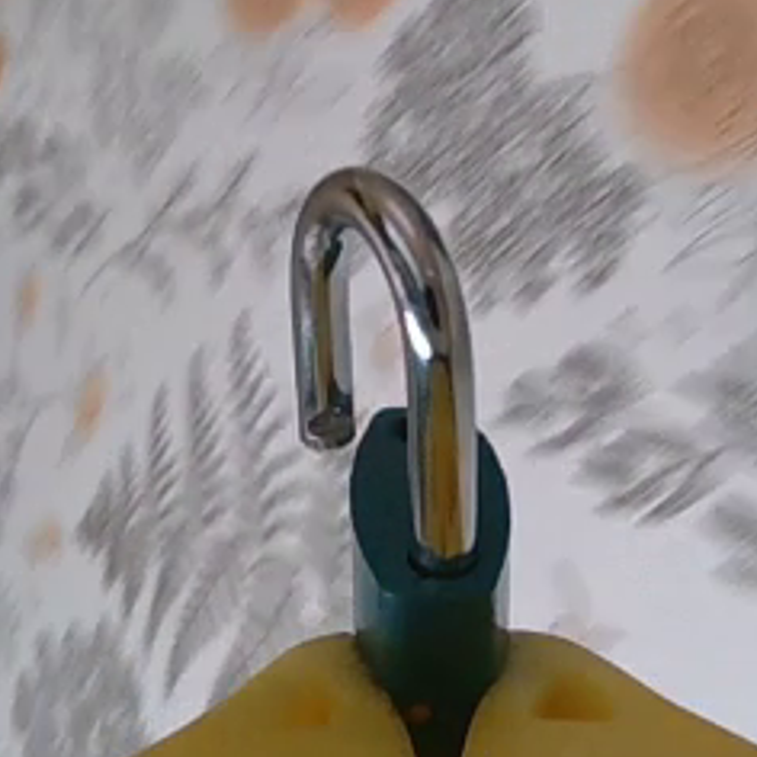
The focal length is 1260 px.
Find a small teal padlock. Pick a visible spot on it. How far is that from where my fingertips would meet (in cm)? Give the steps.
Where the fingertips would meet: at (432, 713), depth ≈ 9.3 cm
Small teal padlock: at (431, 527), depth ≈ 8.2 cm
Ahead = object depth − fingertip depth = 8.2 − 9.3 = -1.1 cm
Right of the fingertips ≈ 0.0 cm
Down from the fingertips ≈ -1.6 cm
Total distance = √(ahead² + right² + down²) = √((-1.1)² + 0.0² + (-1.6)²) = 1.9 cm
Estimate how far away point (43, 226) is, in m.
0.392
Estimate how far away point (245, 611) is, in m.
0.279
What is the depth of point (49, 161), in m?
0.399
